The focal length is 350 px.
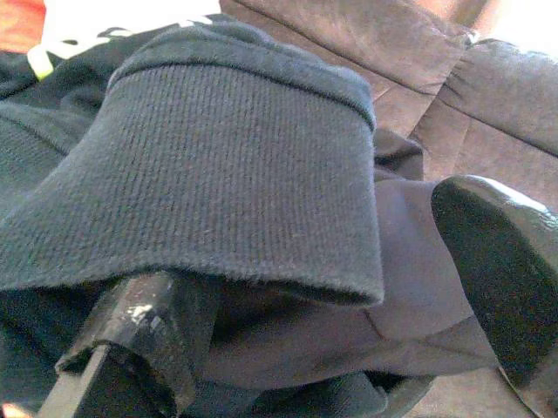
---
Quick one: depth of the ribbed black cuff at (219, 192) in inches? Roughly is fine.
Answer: about 3 in
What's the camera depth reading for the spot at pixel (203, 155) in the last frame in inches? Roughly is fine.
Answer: about 3 in
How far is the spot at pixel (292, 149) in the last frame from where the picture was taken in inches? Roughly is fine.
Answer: about 3 in
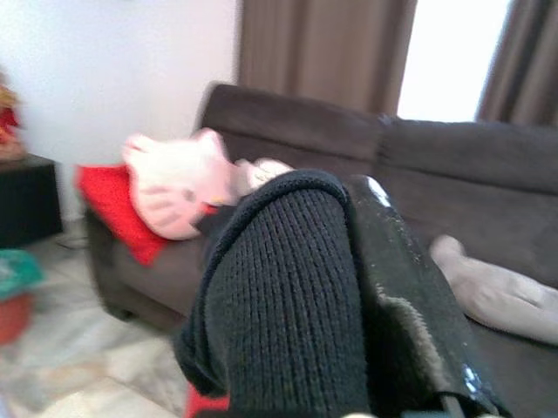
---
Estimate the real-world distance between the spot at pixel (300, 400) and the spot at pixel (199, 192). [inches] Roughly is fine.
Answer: about 43 in
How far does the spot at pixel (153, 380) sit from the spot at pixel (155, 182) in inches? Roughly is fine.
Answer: about 25 in
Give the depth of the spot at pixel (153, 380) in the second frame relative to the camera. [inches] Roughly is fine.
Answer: about 44 in
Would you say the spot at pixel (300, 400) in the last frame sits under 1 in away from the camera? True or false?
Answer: false
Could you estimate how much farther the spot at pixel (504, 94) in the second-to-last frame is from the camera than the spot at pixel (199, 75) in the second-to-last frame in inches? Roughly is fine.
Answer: about 28 in
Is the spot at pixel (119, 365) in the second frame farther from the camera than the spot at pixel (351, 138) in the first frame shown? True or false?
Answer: true
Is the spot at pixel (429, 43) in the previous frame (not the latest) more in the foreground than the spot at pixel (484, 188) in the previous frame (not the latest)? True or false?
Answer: false
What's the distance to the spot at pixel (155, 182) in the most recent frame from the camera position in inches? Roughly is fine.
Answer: about 42 in
